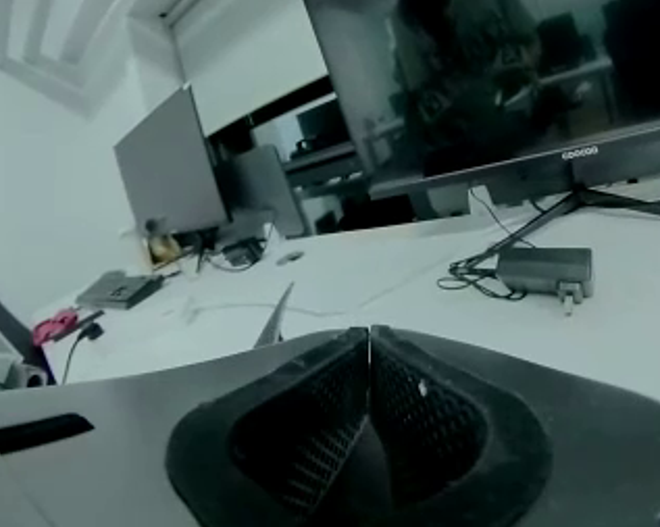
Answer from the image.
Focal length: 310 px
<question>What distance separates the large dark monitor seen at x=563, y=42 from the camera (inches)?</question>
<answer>It's roughly 8.9 inches from the lens.</answer>
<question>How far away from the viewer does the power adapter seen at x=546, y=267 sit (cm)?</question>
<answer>Its depth is about 24.3 centimetres.</answer>
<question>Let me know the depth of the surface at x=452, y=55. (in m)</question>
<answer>0.299 metres.</answer>
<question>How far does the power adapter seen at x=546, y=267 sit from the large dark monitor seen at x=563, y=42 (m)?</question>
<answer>Straight line: 0.249 metres.</answer>
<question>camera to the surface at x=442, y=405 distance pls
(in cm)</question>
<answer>I'd say 7.2 centimetres.</answer>
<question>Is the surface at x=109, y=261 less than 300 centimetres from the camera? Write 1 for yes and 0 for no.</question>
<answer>1</answer>
